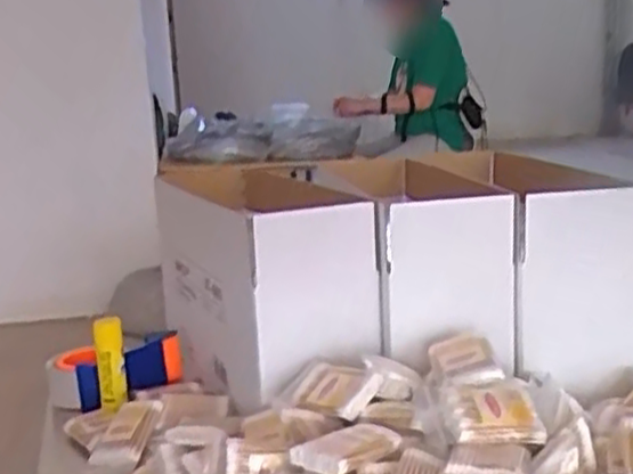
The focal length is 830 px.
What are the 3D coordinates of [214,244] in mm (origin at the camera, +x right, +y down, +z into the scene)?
(-108, 8, 881)

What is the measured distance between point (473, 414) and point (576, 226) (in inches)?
9.63

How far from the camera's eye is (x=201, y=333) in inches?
38.60

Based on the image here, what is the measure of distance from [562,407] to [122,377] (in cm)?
48.1

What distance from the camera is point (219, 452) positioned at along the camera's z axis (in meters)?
0.716

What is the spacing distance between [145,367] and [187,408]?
0.166 m

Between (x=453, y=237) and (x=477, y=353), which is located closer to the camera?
(x=477, y=353)

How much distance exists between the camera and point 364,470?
62.8 cm

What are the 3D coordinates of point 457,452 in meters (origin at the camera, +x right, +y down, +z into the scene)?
(0.107, 0.163, 0.625)

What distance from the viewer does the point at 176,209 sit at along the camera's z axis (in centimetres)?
101.7

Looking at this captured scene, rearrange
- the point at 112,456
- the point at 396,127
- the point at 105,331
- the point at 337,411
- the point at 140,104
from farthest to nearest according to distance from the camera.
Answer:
1. the point at 396,127
2. the point at 140,104
3. the point at 105,331
4. the point at 112,456
5. the point at 337,411

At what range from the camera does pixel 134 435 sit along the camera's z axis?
82.5 cm

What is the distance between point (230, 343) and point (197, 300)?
115 millimetres

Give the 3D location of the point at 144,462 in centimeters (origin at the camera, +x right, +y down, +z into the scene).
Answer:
(-16.4, 21.5, 79.1)

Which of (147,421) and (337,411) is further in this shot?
(147,421)

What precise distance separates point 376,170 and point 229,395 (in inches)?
19.43

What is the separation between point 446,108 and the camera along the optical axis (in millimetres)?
2786

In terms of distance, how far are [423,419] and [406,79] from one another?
2324mm

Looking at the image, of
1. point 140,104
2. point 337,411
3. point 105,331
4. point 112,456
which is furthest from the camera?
point 140,104

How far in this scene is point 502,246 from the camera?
0.823 metres

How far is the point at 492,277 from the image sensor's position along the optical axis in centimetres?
84.8

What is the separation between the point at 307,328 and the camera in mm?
876

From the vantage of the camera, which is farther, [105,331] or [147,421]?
[105,331]
